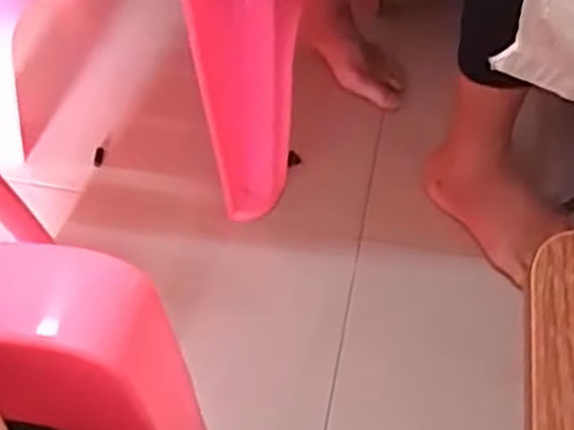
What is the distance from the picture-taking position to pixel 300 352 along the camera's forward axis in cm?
90.9

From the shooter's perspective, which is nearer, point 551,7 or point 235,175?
point 551,7

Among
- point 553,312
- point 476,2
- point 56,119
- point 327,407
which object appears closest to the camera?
point 553,312

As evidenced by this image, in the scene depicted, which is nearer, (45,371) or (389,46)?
(45,371)

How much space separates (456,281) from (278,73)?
11.77 inches

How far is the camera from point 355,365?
0.902 metres

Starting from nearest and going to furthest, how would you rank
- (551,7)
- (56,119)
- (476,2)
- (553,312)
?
(553,312) → (551,7) → (476,2) → (56,119)

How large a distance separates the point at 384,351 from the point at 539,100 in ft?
1.091

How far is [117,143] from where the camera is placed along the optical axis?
1021mm

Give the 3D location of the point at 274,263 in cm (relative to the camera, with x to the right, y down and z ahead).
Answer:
(-1.3, 5.5, 92.8)

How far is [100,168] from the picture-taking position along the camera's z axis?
3.311ft

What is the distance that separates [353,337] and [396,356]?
5.2 cm

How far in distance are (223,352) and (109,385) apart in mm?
554

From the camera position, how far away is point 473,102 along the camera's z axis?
92.6cm

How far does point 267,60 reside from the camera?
83.2 cm

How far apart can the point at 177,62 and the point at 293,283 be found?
0.326m

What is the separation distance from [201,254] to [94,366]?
0.582 metres

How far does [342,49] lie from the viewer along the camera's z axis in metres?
1.011

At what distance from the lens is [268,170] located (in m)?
0.924

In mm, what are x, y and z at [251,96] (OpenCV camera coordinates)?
(-36, -121, 857)

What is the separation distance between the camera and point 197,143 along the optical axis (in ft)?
3.297

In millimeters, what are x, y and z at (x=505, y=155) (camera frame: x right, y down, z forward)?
(257, -70, 956)
